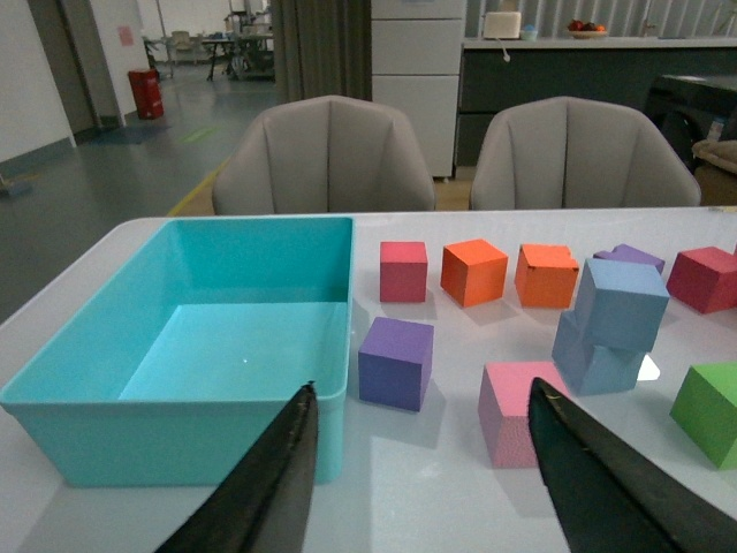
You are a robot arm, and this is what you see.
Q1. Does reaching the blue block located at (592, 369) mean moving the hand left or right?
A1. right

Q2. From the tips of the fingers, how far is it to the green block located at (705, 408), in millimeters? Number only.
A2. 394

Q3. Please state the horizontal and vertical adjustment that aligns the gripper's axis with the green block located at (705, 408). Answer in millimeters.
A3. 271 right, then 209 down

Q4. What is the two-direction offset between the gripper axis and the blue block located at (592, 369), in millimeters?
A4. 202 right, then 214 down

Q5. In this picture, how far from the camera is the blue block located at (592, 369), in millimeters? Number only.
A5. 428

